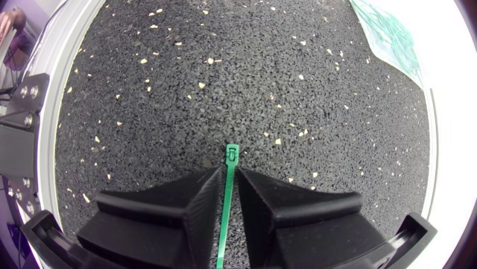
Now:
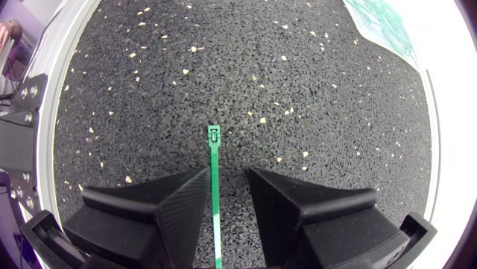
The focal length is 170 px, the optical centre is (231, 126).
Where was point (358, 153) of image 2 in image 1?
[362, 173]
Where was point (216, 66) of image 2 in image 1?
[234, 81]
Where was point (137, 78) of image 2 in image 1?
[148, 88]
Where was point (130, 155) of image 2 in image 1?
[140, 169]
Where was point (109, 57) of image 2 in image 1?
[117, 60]
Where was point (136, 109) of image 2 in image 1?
[147, 122]
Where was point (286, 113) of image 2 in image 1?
[300, 134]
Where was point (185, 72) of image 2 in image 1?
[201, 85]
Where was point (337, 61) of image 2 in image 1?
[350, 82]
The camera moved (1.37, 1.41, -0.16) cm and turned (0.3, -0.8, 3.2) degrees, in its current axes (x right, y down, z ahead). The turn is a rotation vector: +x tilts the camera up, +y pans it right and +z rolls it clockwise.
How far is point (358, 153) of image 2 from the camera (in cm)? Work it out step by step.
Same point in image 1: (362, 173)
Lens distortion: too large to triangulate
Depth: about 12.5 cm
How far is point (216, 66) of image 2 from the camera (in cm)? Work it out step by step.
Same point in image 1: (234, 81)
Lens distortion: small
With the camera's turn undone = (234, 81) rotated by (-0.3, 0.8, -3.2) degrees = (234, 82)
Disparity in x = 234 - 216 = 18 px
Pixels from centre = 234 - 231 = 3 px
Depth = (focal length * move right - pixels from centre * move ahead) / disparity = (170 * 1.37 - 3 * (-0.16)) / 18 = (232.9 - (-0.48)) / 18 = 233.38 / 18 = 13.0 cm
